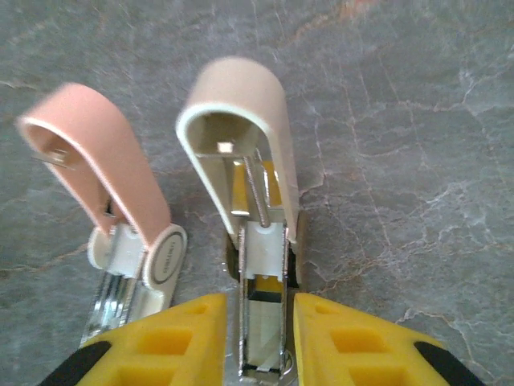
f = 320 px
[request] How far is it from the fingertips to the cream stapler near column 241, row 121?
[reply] approx. 2.2 in
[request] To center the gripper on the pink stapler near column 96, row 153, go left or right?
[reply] left
